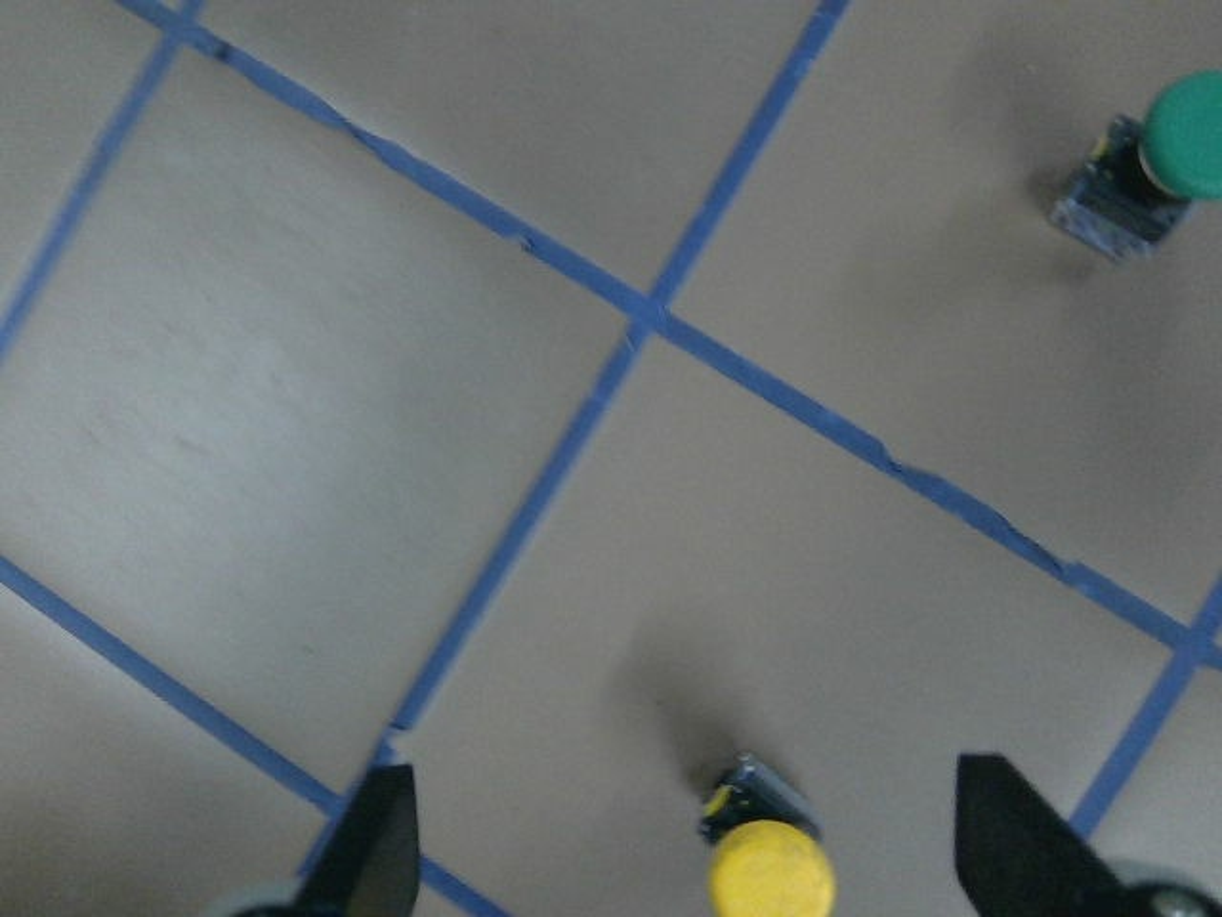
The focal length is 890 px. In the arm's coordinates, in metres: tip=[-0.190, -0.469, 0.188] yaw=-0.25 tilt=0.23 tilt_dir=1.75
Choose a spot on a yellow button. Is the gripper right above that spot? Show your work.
Yellow button: at (770, 870)
Spot straight below the gripper: (695, 649)
Offset right in the picture ≈ 0.023 m
Offset up in the picture ≈ -0.060 m
Picture right, in the arm's axes = (cos(yaw), sin(yaw)) = (cos(-0.25), sin(-0.25)) = (0.969, -0.247)
Picture up, in the arm's axes = (-sin(yaw), cos(yaw)) = (0.247, 0.969)
Move = offset right × picture right + offset up × picture up = 0.023 × (0.969, -0.247) + (-0.060) × (0.247, 0.969) = (0.007, -0.064) m
Goal = tip + move = (-0.190, -0.469) + (0.007, -0.064) = (-0.183, -0.533) m
Distance to move = √(0.007² + (-0.064)²) = 0.064 m
Lined up (within 0.02 m)? 0.064 ≥ 0.02, so no
